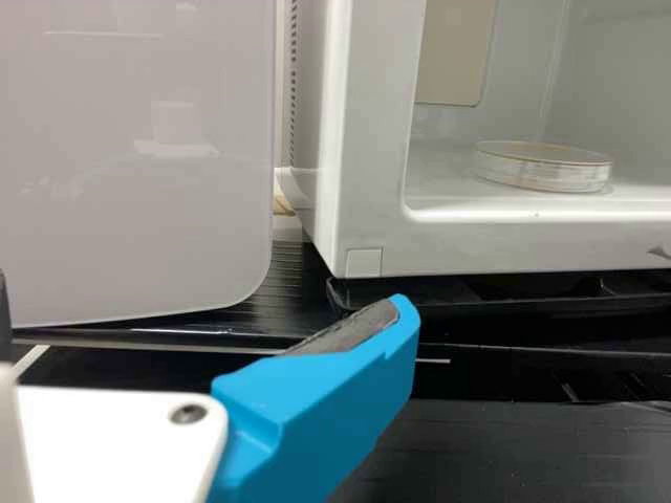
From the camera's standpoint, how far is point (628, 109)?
1.231 feet

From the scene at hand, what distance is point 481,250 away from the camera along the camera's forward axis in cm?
21.2

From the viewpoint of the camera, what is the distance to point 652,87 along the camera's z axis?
0.357 m

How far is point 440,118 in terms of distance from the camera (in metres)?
0.464
